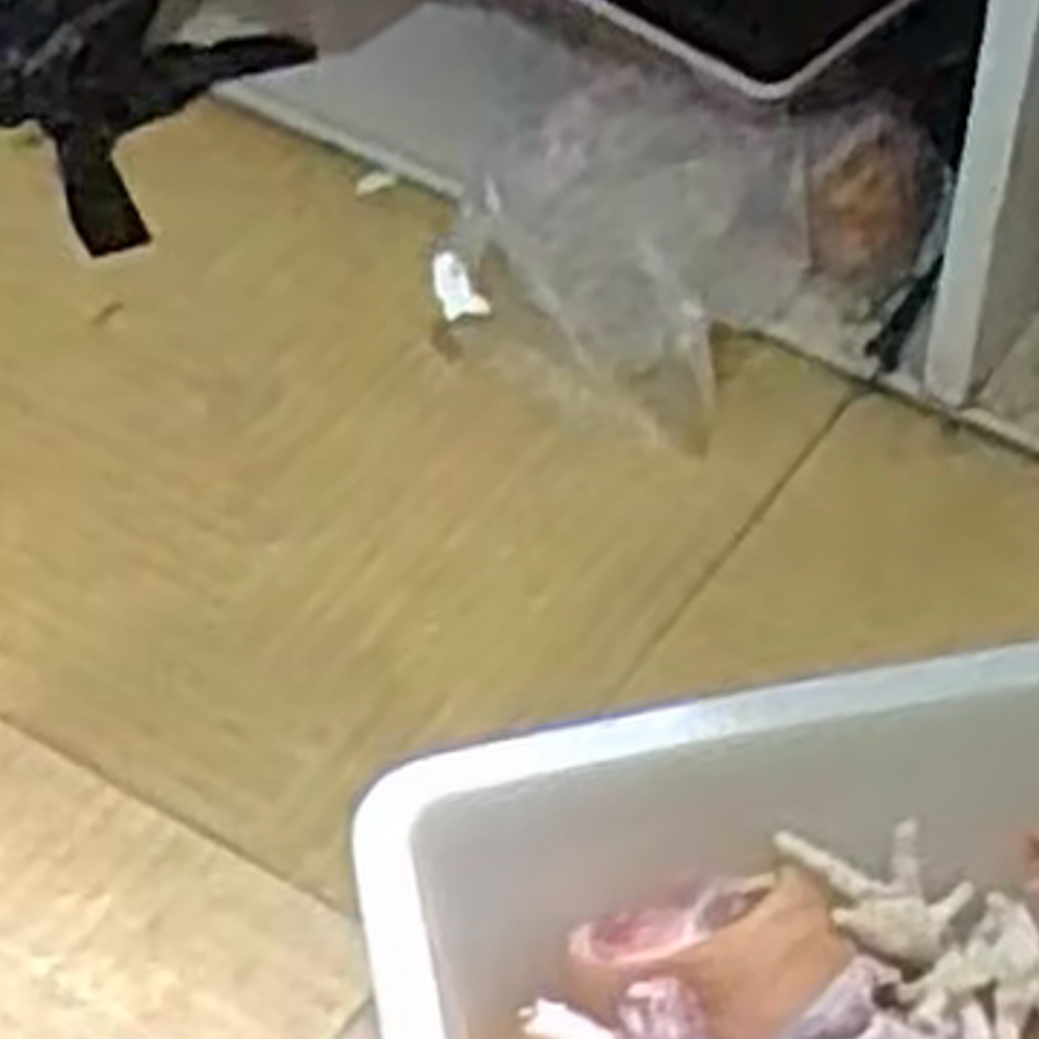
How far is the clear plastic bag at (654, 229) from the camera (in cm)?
114.4
